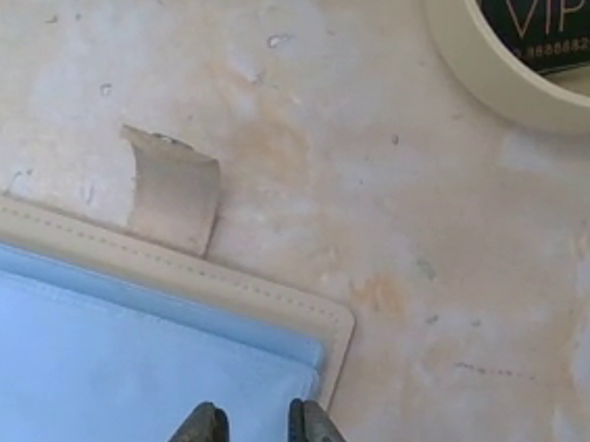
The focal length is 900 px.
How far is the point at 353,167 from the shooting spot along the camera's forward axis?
0.239 meters

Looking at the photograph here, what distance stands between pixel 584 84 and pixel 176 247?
112 mm

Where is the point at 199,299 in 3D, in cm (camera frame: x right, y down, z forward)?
(-2.4, 2.0, 22.6)

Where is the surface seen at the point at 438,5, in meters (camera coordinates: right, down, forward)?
(0.034, -0.051, 0.220)

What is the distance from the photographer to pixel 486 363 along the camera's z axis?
0.778 ft

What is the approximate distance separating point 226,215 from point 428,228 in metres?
0.053

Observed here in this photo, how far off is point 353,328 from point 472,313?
1.25 inches

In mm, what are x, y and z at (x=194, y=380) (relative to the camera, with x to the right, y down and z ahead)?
(-25, 40, 224)

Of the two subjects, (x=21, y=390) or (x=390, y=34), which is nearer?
(x=21, y=390)

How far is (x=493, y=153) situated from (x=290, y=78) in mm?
57

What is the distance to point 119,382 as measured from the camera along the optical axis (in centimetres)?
22.4

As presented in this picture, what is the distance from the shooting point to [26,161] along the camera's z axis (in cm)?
23.5

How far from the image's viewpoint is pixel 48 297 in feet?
0.735

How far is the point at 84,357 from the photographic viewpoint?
0.224 meters

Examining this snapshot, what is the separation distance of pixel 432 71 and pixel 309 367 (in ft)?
0.277

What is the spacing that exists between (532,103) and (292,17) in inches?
2.72

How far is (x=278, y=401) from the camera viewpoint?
0.224 meters

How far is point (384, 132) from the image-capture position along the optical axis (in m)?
0.240

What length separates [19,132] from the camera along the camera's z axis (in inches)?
9.29
